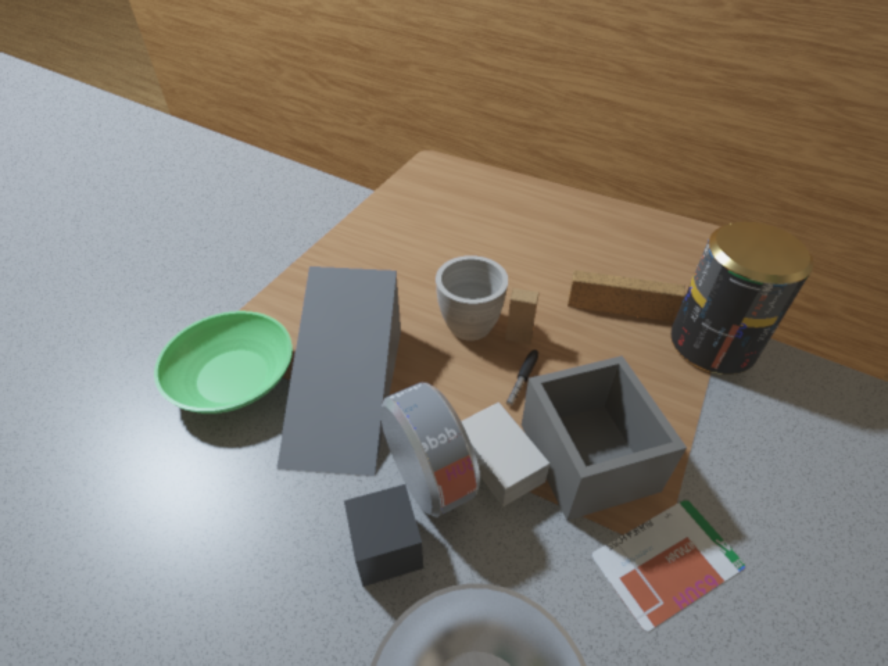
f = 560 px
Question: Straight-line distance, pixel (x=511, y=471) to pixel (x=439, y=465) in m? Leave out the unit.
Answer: 0.07

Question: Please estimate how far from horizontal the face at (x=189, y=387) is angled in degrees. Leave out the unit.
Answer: 34

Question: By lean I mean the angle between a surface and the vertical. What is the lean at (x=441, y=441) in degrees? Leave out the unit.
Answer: 60

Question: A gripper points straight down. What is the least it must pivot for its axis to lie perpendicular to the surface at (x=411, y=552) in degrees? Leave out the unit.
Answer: 89

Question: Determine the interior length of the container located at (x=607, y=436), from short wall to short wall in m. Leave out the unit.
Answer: 0.07

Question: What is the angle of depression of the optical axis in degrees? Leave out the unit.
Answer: 46

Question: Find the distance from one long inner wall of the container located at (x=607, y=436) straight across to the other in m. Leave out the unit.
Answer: 0.06

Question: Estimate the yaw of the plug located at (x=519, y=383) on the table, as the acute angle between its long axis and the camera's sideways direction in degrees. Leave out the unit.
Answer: 64

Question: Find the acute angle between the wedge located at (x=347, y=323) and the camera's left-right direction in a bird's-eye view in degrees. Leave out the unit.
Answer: 86

